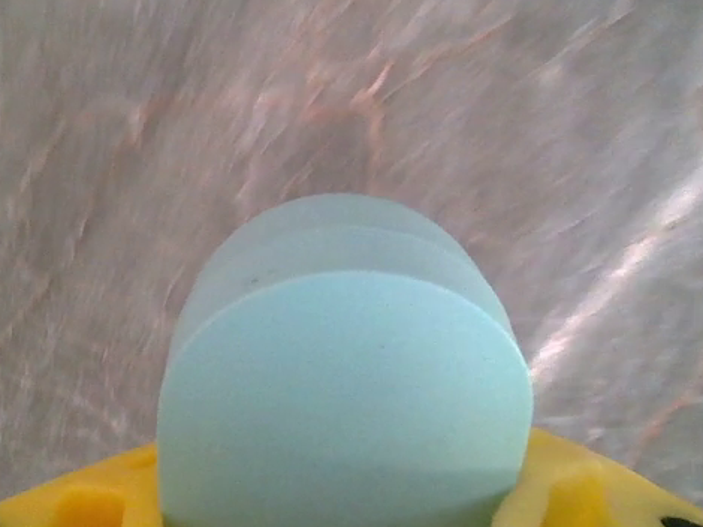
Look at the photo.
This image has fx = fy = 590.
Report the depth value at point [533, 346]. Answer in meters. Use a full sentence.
Seen from the camera, point [533, 346] lies at a depth of 0.181 m.
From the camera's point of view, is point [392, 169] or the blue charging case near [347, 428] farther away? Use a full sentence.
Measured from the camera, the farther of the blue charging case near [347, 428] and point [392, 169] is point [392, 169].
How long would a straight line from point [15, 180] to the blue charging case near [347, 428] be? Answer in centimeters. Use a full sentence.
The distance of point [15, 180] from the blue charging case near [347, 428] is about 15.0 cm.
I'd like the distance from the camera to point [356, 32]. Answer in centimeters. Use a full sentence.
In this image, the depth of point [356, 32] is roughly 16.3 cm.
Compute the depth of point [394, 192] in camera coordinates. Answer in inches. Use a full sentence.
The distance from the camera to point [394, 192] is 6.7 in.
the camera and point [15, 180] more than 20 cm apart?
no
